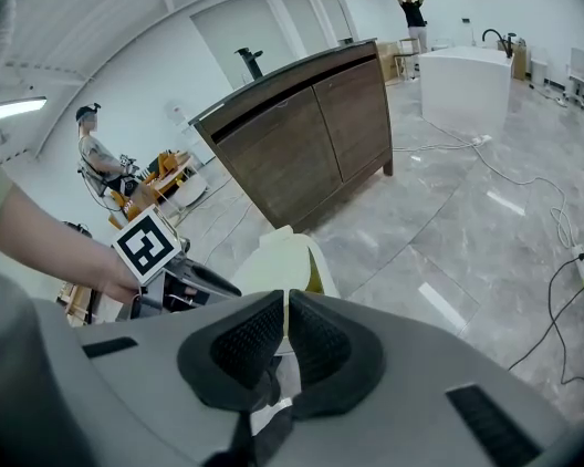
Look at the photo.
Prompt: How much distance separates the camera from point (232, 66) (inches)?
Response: That's 80.9 inches.

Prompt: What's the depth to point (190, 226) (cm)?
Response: Point (190, 226) sits about 155.5 centimetres away.

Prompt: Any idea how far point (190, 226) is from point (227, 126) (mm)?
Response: Just about 1462 millimetres.

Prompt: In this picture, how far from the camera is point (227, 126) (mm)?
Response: It's about 391 millimetres away.

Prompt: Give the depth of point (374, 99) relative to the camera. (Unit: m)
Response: Close to 0.549 metres.

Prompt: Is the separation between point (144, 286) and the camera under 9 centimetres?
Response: No

